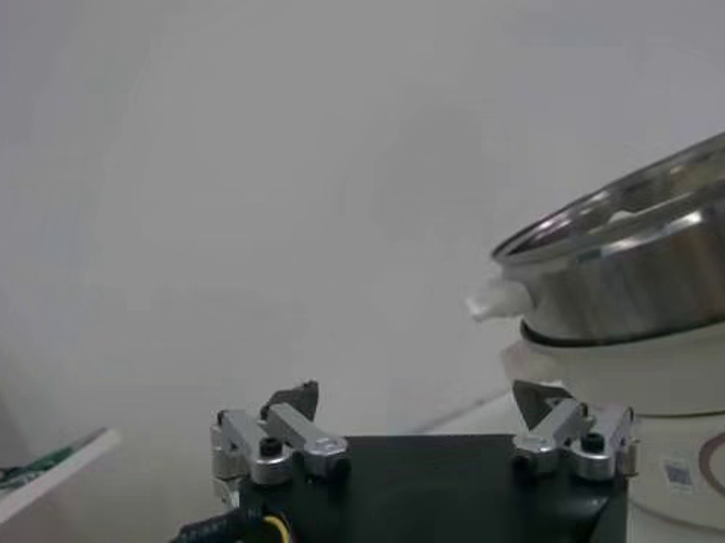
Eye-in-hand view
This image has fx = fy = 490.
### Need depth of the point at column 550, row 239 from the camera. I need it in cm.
roughly 46.5 centimeters

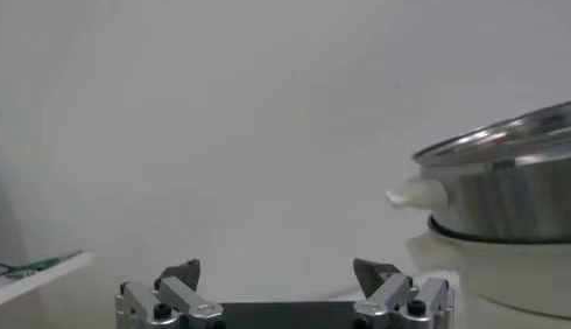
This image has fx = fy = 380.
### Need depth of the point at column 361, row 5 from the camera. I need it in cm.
roughly 66.2 centimeters

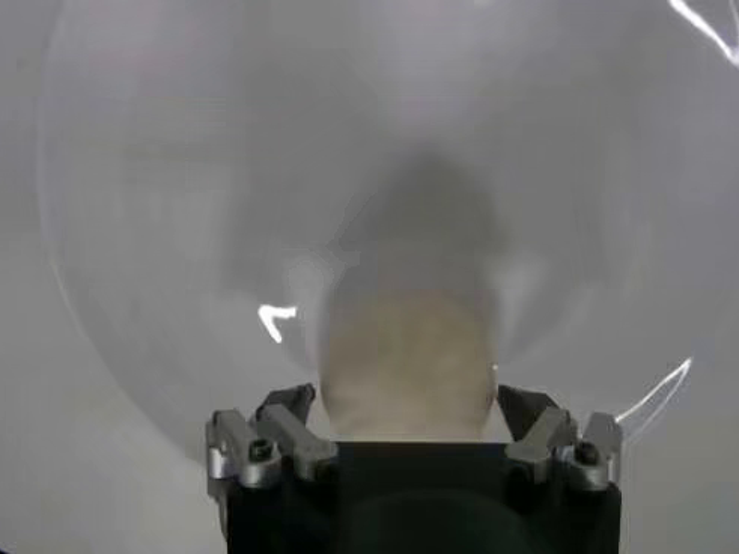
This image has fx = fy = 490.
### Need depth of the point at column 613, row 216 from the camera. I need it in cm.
roughly 24.1 centimeters

